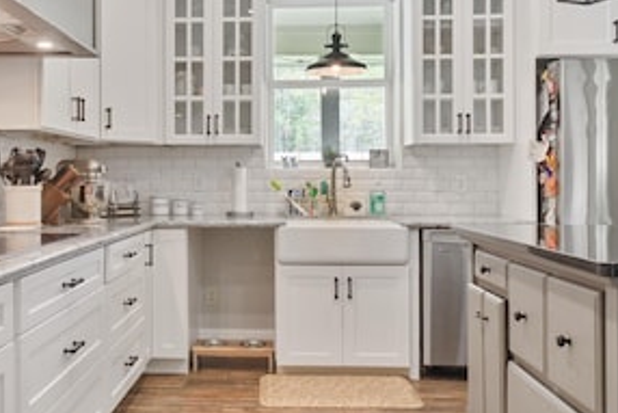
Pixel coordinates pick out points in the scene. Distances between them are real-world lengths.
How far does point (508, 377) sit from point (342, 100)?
3.08 meters

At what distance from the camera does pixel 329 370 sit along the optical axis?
14.0 feet

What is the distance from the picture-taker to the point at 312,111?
5.13 meters

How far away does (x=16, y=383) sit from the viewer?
1865mm

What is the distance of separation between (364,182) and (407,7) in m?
1.16

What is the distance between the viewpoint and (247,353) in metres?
4.40

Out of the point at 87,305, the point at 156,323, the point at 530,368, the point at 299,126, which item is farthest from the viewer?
the point at 299,126

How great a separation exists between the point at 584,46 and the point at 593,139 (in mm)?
585

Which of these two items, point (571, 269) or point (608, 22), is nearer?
point (571, 269)

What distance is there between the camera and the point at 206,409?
356cm

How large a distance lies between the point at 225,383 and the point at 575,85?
8.45ft

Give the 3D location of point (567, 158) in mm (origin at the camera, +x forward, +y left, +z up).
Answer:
(4278, -1419, 266)

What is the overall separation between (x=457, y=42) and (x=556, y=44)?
0.57 metres

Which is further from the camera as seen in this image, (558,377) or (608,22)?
(608,22)

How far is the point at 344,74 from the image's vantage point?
173 inches

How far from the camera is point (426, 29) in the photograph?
15.4ft

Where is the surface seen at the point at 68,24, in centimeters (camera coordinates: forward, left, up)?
(271, 92, 69)

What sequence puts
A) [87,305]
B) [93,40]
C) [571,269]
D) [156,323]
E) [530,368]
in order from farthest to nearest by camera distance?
[156,323] > [93,40] > [87,305] > [530,368] > [571,269]

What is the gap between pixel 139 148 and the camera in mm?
4878

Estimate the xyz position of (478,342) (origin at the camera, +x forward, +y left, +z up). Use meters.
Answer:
(2.72, -0.60, -0.49)

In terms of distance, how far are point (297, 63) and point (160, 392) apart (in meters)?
2.47

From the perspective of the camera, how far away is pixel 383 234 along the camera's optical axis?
4.23 m

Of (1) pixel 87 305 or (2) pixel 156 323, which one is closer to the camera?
(1) pixel 87 305
